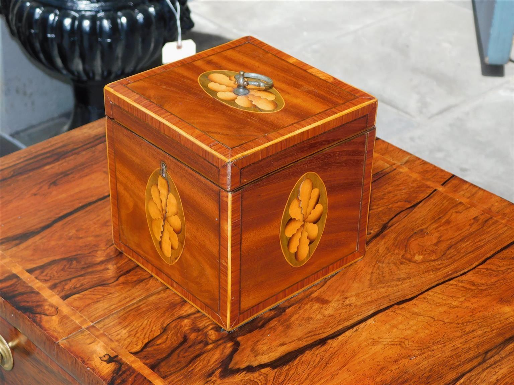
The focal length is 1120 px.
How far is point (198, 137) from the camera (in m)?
0.672
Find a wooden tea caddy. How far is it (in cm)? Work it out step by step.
Position in the image: (240, 176)
Endpoints: (106, 133), (365, 218)
Size in the image = sqrt((365 - 106)^2 + (218 - 133)^2) = 273 px
Real size: about 17.4 cm
Depth = focal length * real size / size in the image = 1120 * 17.4 / 273 = 71.4 cm
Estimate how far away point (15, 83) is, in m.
1.309
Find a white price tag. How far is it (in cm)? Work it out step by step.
Position in the image: (178, 51)
Endpoints: (162, 56), (195, 45)
Size in the image = sqrt((195 - 162)^2 + (56 - 45)^2) = 35 px
Real size: about 3.0 cm
Depth = focal length * real size / size in the image = 1120 * 3.0 / 35 = 96.0 cm
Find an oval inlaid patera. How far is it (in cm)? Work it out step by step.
Position in the image: (165, 216)
Endpoints: (158, 168), (173, 263)
Size in the image = sqrt((173 - 158)^2 + (263 - 168)^2) = 96 px
Real size: about 6.2 cm
Depth = focal length * real size / size in the image = 1120 * 6.2 / 96 = 72.3 cm
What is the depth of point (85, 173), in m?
0.866
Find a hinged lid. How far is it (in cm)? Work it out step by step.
Position in the image: (238, 116)
Endpoints: (107, 108), (374, 112)
Size in the image = sqrt((374 - 107)^2 + (112 - 108)^2) = 267 px
Real size: about 16.9 cm
Depth = focal length * real size / size in the image = 1120 * 16.9 / 267 = 70.9 cm
